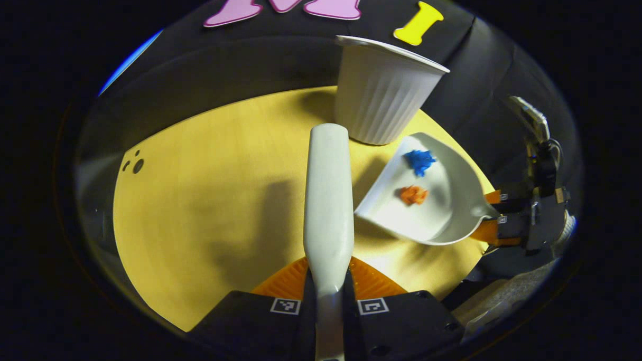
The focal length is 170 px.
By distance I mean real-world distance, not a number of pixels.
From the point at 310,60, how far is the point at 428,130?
0.360 meters

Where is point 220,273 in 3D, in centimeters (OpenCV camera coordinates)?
(-13.7, 14.3, 16.6)

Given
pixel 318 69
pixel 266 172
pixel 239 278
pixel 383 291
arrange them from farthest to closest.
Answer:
pixel 318 69 → pixel 266 172 → pixel 239 278 → pixel 383 291

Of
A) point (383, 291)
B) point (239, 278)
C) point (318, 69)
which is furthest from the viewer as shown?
point (318, 69)

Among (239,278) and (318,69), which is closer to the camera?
(239,278)

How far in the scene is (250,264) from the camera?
0.592 ft

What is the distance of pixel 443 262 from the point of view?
0.206m

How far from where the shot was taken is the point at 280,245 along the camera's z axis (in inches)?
7.89

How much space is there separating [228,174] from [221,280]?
7.10 inches

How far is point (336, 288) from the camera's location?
0.285 feet

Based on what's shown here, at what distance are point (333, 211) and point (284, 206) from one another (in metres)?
0.135

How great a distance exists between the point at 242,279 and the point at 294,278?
0.431 feet

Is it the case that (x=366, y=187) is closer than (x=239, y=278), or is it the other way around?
(x=239, y=278)

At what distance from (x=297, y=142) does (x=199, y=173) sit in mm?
183

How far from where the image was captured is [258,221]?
0.213 meters

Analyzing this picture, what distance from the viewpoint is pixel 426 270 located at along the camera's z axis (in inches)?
7.81

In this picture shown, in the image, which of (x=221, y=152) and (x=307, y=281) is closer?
(x=307, y=281)

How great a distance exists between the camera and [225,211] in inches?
8.36

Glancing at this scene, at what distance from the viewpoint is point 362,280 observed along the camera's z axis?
3.59 inches

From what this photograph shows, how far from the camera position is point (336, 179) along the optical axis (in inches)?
4.66

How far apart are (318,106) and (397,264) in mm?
392

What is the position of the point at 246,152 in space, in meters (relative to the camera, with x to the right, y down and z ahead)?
(-0.127, -0.054, 0.265)

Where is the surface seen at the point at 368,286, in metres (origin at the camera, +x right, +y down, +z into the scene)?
(0.029, 0.076, 0.083)
